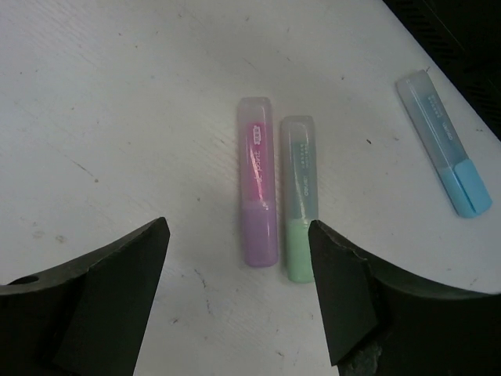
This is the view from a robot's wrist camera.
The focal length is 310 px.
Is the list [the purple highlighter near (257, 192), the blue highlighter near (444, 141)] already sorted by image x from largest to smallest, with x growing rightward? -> no
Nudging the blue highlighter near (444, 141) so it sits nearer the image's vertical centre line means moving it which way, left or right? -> left
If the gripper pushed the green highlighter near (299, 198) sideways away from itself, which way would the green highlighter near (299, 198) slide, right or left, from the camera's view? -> right
